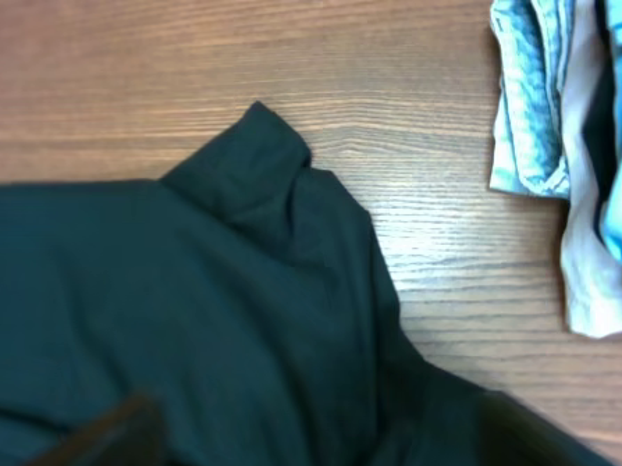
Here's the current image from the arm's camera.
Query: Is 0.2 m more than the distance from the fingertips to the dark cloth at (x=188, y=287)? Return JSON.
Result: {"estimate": false}
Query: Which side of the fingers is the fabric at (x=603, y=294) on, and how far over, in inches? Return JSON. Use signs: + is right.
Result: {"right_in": 7}
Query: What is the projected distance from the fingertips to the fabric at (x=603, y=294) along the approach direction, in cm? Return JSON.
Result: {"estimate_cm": 17}
